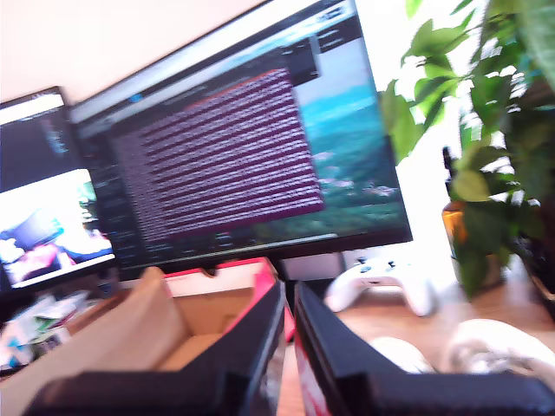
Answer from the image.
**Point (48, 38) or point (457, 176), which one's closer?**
point (457, 176)

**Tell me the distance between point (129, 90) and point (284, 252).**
35.6 centimeters

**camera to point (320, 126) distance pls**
48.7 centimeters

